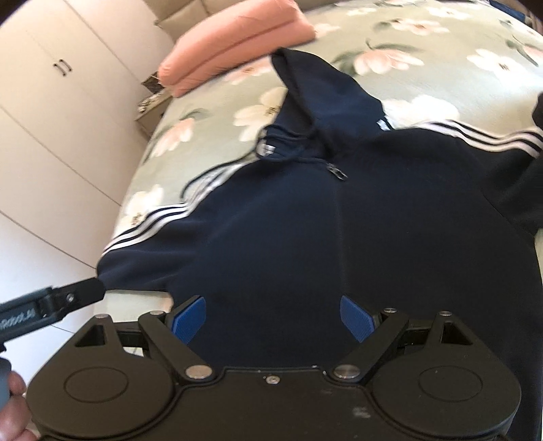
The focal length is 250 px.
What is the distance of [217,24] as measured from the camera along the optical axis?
0.67 meters

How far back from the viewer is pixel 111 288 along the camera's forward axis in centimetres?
44.4

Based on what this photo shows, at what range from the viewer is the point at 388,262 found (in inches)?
10.13

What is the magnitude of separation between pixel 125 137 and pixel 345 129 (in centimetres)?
152.7

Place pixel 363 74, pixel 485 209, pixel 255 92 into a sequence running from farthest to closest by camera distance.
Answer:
pixel 255 92 → pixel 363 74 → pixel 485 209

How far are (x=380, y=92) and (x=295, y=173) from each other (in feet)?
0.86

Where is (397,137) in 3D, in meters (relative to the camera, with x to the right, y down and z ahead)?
(0.171, -0.134, 0.301)

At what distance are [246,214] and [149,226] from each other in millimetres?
206

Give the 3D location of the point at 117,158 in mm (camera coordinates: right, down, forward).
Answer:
(-948, -463, 1281)

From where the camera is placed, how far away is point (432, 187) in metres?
0.27

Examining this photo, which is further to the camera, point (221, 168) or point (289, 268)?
point (221, 168)

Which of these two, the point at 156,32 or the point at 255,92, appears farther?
the point at 156,32

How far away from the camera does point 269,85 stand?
59.1 cm

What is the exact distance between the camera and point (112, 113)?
48.46 inches

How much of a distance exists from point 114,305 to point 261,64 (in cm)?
81.0

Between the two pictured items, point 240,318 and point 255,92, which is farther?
point 255,92

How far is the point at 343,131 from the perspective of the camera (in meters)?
0.34

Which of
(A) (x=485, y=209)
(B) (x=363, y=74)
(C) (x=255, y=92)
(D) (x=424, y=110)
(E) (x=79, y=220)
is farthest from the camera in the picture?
(E) (x=79, y=220)

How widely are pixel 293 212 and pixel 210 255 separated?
0.13 meters

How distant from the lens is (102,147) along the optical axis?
3.832ft

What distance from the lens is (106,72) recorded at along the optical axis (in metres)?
1.14

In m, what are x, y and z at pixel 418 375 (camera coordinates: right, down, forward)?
(0.037, 0.036, 0.049)

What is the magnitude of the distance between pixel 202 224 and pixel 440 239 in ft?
1.12
